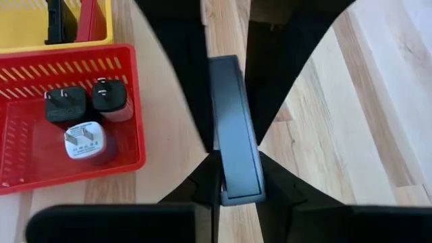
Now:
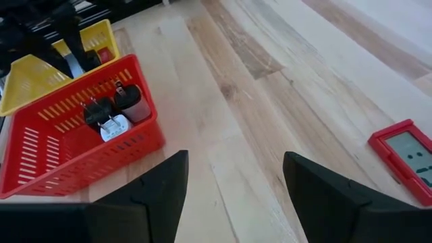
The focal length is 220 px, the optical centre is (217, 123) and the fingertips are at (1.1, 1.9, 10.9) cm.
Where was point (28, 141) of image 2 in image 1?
out of view
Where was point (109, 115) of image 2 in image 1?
[81, 119]
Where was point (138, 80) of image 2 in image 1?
[128, 74]
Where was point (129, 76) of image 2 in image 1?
[118, 65]
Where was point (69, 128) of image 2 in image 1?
[19, 96]
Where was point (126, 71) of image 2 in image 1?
[116, 59]
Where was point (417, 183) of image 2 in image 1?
out of view
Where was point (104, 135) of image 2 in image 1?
[69, 145]
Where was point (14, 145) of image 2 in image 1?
out of view
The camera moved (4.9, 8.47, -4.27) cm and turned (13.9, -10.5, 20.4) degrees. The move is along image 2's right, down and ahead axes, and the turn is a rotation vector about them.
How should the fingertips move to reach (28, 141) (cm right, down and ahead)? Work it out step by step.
In image 1: out of view, so can't triangulate
Depth ≈ 23.9 cm
Right of the camera ≈ -20.8 cm
Down from the camera ≈ 2.0 cm
From the fingertips = (right, down, depth) - fingertips = (-20.8, 2.0, 23.9) - (1.1, 1.9, 10.9) = (-21.9, 0.1, 13.0) cm
Is that point where the fingertips would close? no
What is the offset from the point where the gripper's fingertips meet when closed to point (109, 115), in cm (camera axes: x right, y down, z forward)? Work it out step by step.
In image 1: (81, 119)
Lens distortion: small
With the camera's turn undone = (81, 119) rotated by (-13.9, 10.5, -20.4) degrees = (142, 210)
Parallax in y = 210 - 115 = 95 px
Pixels from centre = 210 - 123 = 87 px
Depth = (focal length · move down - pixels from centre · move ahead) / parallax = (220 · 8.47 - 87 · (-4.27)) / 95 = (1863.4 - (-371.49)) / 95 = 2234.89 / 95 = 23.5 cm
Right of the camera = (x - centre x) · depth / focal length = (109 - 217) · 23.5 / 220 = -11.5 cm
Down from the camera = (y - centre y) · depth / focal length = (115 - 123) · 23.5 / 220 = -0.9 cm
From the fingertips = (right, down, depth) - fingertips = (-11.5, -0.9, 23.5) - (1.1, 1.9, 10.9) = (-12.6, -2.8, 12.6) cm
Is that point where the fingertips would close? no
